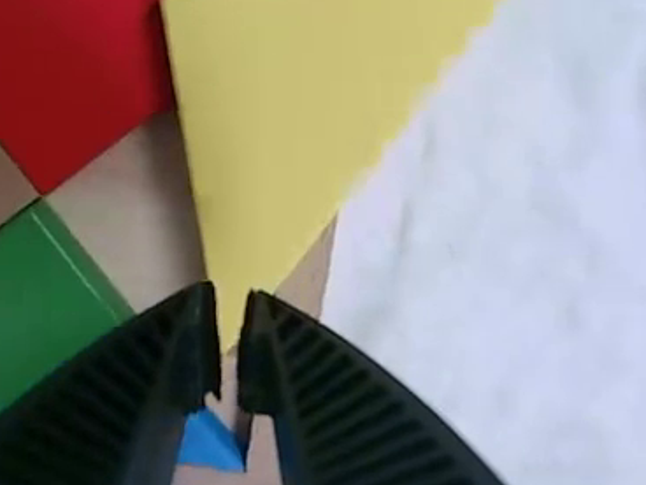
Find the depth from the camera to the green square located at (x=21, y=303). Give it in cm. approximately 15.8 cm
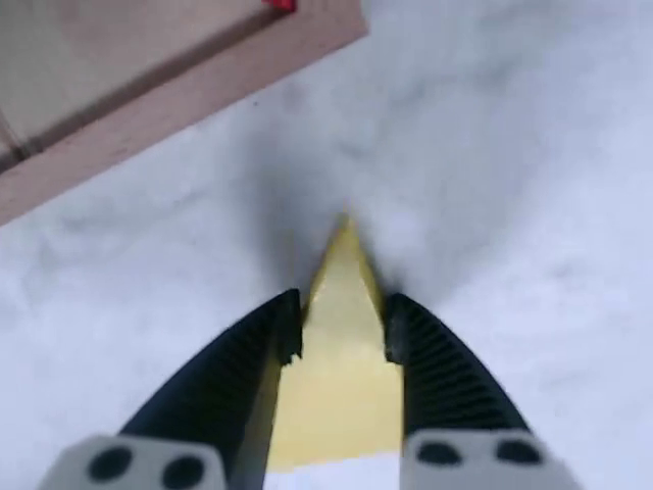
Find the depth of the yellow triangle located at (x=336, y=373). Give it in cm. approximately 14.0 cm
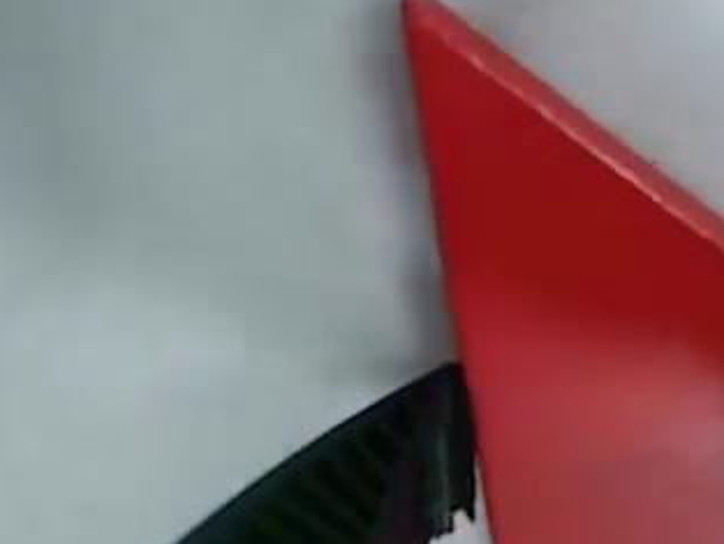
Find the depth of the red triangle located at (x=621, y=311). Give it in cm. approximately 10.7 cm
